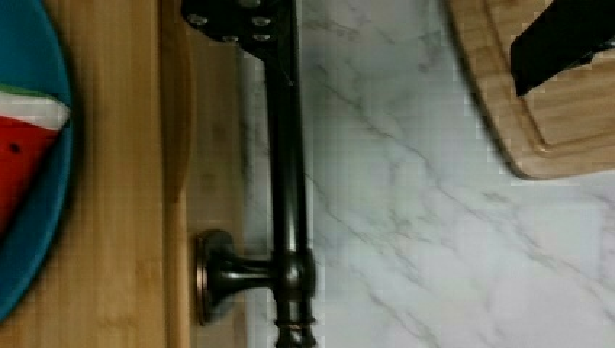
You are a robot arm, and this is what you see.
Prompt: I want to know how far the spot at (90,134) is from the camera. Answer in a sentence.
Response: The camera is separated from the spot at (90,134) by 23.9 centimetres.

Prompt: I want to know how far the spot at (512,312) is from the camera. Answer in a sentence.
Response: The camera is separated from the spot at (512,312) by 31.9 centimetres.

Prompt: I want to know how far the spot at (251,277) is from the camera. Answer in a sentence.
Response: The camera is separated from the spot at (251,277) by 25.8 centimetres.

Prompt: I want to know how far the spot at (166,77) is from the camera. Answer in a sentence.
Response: The camera is separated from the spot at (166,77) by 24.7 centimetres.

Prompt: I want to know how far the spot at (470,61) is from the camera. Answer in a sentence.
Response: The camera is separated from the spot at (470,61) by 31.8 centimetres.

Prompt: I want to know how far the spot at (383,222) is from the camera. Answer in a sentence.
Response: The camera is separated from the spot at (383,222) by 33.9 centimetres.

